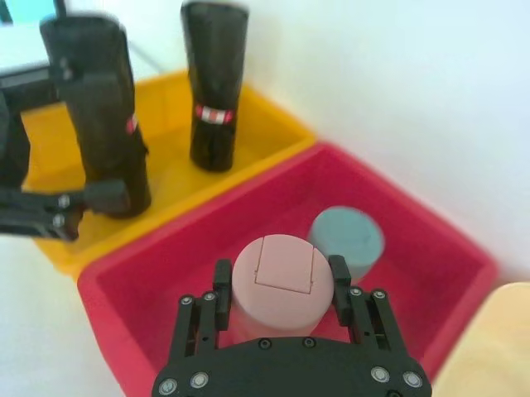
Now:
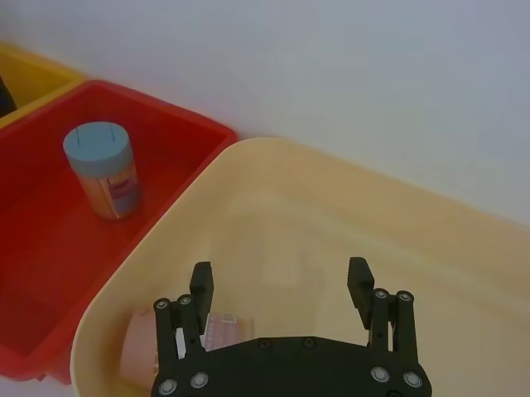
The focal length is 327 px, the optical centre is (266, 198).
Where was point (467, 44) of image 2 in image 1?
out of view
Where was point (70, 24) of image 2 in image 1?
[327, 84]
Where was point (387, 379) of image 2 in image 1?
on the gripper
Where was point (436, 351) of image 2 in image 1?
out of view
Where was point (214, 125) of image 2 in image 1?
[464, 241]
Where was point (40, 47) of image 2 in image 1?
[278, 94]
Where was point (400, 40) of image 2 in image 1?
out of view
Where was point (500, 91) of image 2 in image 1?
out of view
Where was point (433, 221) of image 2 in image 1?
out of view
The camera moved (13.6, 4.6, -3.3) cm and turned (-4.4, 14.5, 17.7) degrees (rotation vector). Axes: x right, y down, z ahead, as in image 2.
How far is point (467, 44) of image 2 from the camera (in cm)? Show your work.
Same point in image 1: out of view, so can't triangulate
Depth ≈ 20.0 cm
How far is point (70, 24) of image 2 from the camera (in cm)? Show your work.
Same point in image 1: (327, 84)
Lens distortion: small
With the camera's turn undone = (327, 84) rotated by (4.4, -14.5, -17.7) degrees = (203, 55)
Disparity in x = 203 - 70 = 133 px
Pixels from centre = 203 - 266 = -63 px
Depth = (focal length · move right - pixels from centre · move ahead) / disparity = (327 · 13.6 - (-63) · (-3.3)) / 133 = (4447.2 - 207.9) / 133 = 4239.3 / 133 = 31.9 cm
